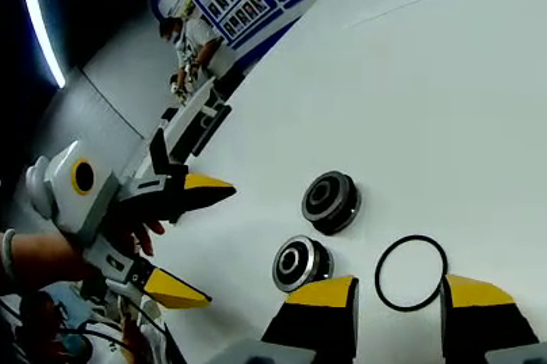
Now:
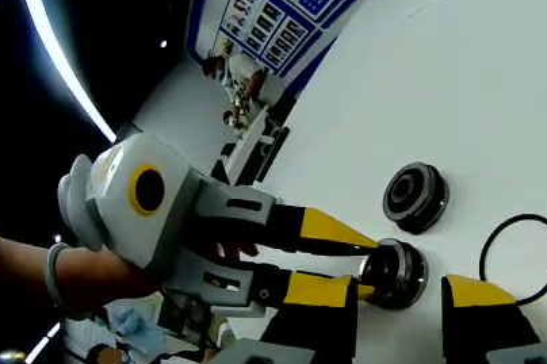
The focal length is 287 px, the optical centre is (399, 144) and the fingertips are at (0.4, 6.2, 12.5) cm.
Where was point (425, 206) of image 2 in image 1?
[338, 212]
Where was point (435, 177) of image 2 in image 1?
[349, 187]
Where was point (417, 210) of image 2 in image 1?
[330, 214]
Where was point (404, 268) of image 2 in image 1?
[311, 264]
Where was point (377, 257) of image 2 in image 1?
[289, 251]
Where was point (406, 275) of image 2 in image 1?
[313, 270]
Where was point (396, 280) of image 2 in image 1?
[303, 274]
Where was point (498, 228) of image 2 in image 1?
[395, 243]
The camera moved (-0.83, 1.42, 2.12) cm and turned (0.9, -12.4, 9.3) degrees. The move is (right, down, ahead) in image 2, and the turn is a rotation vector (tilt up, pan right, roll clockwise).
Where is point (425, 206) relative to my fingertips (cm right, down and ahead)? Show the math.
Same point in image 1: (338, 212)
Lens distortion: too large to triangulate
Depth by eye ≈ 16.5 cm
Right of the camera = (x - centre x) · depth / focal length = (425 - 399) · 16.5 / 287 = 1.5 cm
Down from the camera = (y - centre y) · depth / focal length = (206 - 144) · 16.5 / 287 = 3.6 cm
Offset = (right, down, depth) - fingertips = (1.5, 3.6, 16.5) - (0.4, 6.2, 12.5) = (1.1, -2.6, 4.0) cm
Between the fingers? no
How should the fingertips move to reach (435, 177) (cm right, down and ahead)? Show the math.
Same point in image 1: (349, 187)
Lens distortion: small
With the camera's turn undone = (349, 187) rotated by (-0.9, 12.4, -9.3) degrees = (419, 194)
Shift in y = 194 - 177 = 17 px
Pixels from centre = 194 - 144 = 50 px
Depth = (focal length · move down - pixels from centre · move ahead) / shift = (287 · 1.42 - 50 · 2.12) / 17 = (407.54 - 106) / 17 = 301.54 / 17 = 17.7 cm
Right of the camera = (x - centre x) · depth / focal length = (435 - 399) · 17.7 / 287 = 2.2 cm
Down from the camera = (y - centre y) · depth / focal length = (177 - 144) · 17.7 / 287 = 2.0 cm
Offset = (right, down, depth) - fingertips = (2.2, 2.0, 17.7) - (0.4, 6.2, 12.5) = (1.8, -4.2, 5.2) cm
Between the fingers? no
